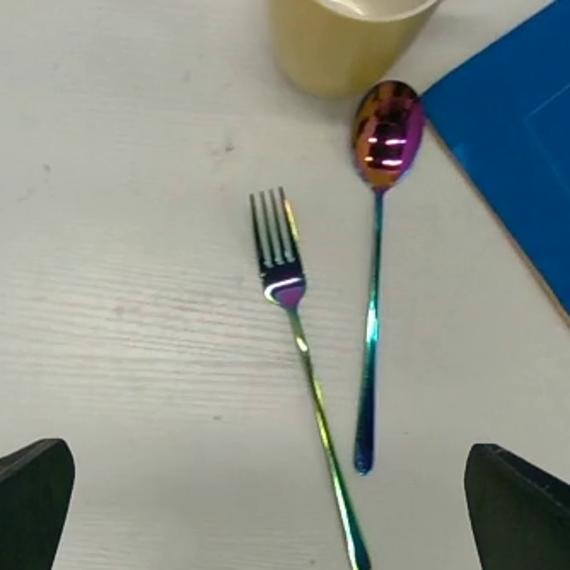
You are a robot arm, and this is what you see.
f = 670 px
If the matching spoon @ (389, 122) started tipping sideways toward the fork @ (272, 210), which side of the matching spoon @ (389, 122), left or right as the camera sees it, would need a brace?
left
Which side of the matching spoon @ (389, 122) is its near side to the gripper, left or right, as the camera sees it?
left
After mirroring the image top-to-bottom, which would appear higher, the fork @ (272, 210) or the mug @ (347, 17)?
the fork
